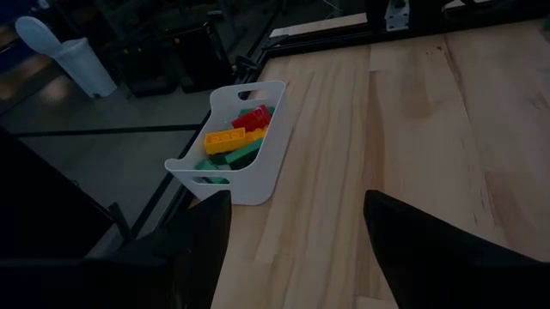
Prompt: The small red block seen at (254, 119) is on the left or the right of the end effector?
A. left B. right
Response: A.

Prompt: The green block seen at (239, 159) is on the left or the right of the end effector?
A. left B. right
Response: A.

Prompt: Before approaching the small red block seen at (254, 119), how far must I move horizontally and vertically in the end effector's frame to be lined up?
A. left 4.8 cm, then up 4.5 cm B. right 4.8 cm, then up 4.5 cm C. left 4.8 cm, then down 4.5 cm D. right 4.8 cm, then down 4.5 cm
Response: C.

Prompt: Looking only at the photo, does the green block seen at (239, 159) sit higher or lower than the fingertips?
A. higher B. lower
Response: A.

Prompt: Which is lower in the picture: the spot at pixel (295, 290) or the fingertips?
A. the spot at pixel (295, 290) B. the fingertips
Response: A.

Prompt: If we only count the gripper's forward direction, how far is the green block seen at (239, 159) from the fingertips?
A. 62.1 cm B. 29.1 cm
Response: B.

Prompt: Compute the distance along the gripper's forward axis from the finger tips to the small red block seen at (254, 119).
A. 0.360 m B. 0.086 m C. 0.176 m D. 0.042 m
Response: A.

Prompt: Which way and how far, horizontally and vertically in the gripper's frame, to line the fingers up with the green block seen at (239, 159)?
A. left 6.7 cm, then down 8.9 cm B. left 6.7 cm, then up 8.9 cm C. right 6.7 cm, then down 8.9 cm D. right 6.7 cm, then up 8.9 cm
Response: A.

